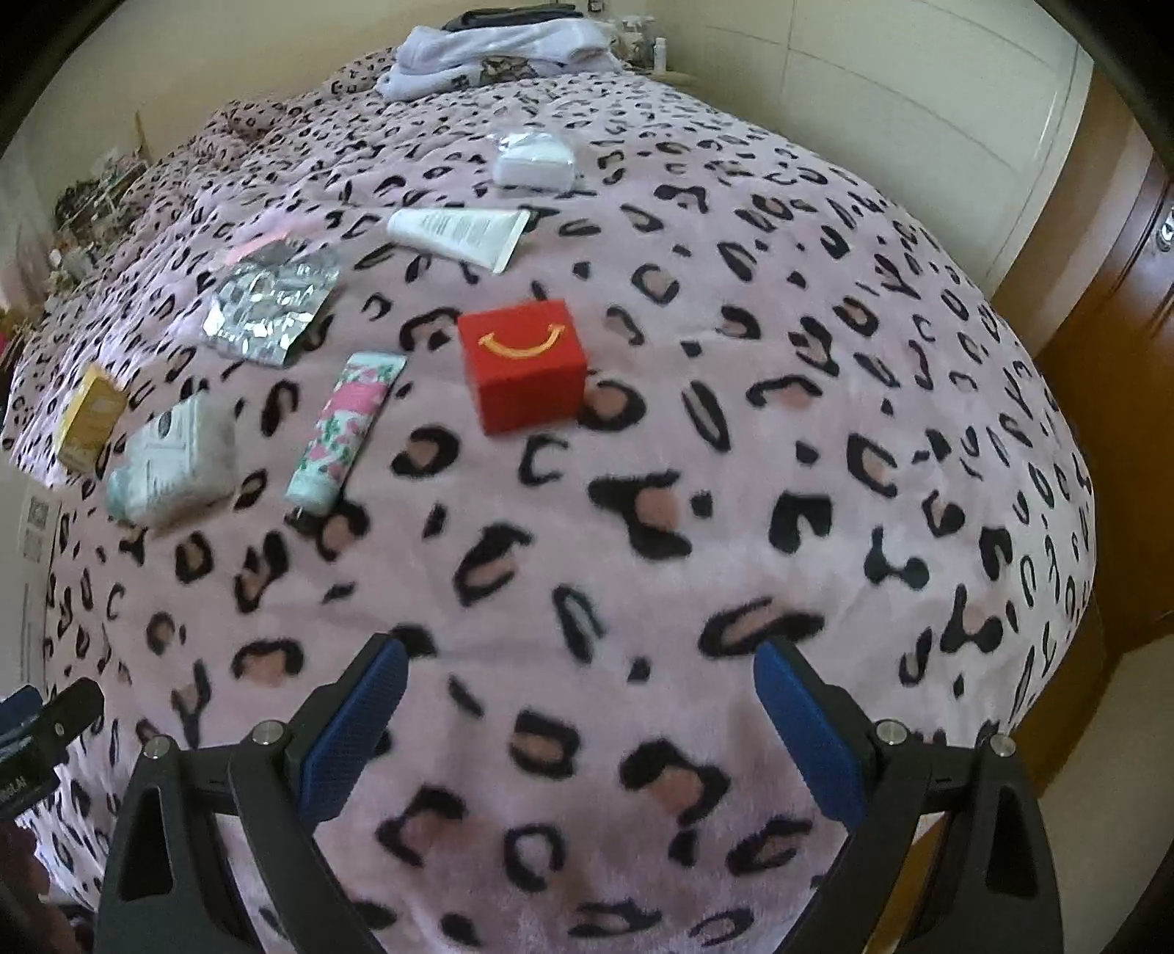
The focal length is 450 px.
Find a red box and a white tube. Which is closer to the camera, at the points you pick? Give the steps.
Red box: pixel (523, 352), depth ≈ 18.5 cm
White tube: pixel (483, 236), depth ≈ 23.9 cm
Depths: 18.5 < 23.9
Answer: red box
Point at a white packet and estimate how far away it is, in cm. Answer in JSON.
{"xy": [532, 160], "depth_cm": 26.3}
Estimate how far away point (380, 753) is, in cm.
14.6
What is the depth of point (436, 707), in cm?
15.5
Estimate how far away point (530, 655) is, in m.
0.163
